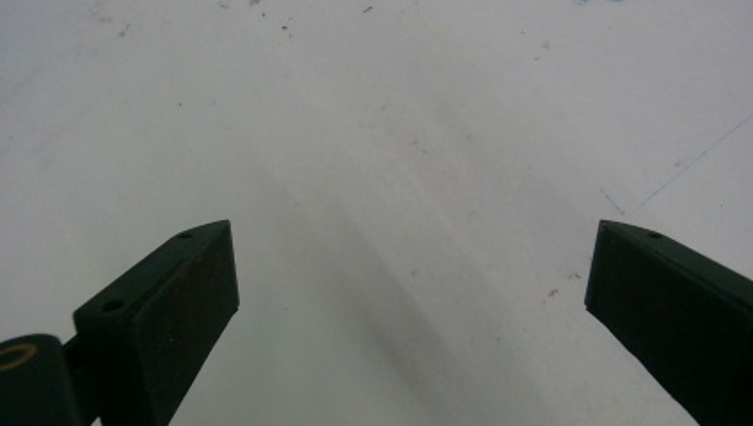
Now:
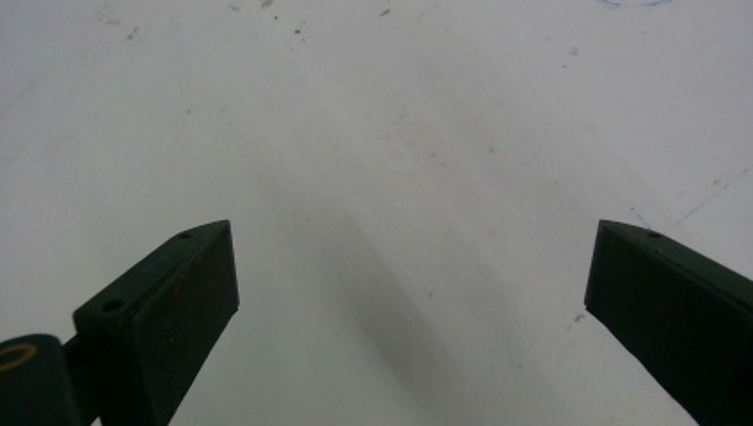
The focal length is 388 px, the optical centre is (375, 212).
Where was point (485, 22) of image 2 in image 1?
[462, 17]
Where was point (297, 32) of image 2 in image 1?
[284, 28]
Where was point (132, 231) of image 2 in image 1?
[126, 220]
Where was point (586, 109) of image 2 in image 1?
[558, 98]
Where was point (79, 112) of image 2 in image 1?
[72, 106]
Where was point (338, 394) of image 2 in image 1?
[327, 370]
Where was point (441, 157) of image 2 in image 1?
[422, 144]
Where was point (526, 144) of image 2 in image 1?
[502, 131]
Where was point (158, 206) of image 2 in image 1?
[152, 195]
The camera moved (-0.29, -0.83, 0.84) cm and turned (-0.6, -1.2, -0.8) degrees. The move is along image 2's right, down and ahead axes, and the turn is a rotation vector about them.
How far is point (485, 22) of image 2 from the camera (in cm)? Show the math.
In image 1: (462, 17)
Lens distortion: small
Corrected for the turn = (462, 17) rotated by (0.6, 1.2, 0.8) degrees = (474, 12)
Parallax in x = 474 - 485 = -11 px
Pixels from centre = 474 - 375 = 99 px
Depth = (focal length × move right - pixels from centre × move ahead) / parallax = (388 × (-0.29) - 99 × 0.84) / (-11) = (-112.52 - 83.16) / (-11) = -195.68 / (-11) = 17.8 cm
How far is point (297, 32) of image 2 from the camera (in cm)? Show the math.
In image 1: (284, 28)
Lens distortion: small
Corrected for the turn = (284, 28) rotated by (0.6, 1.2, 0.8) degrees = (295, 23)
Parallax in y = 23 - 32 = -9 px, too small to triangulate
Depth ≈ 18.1 cm
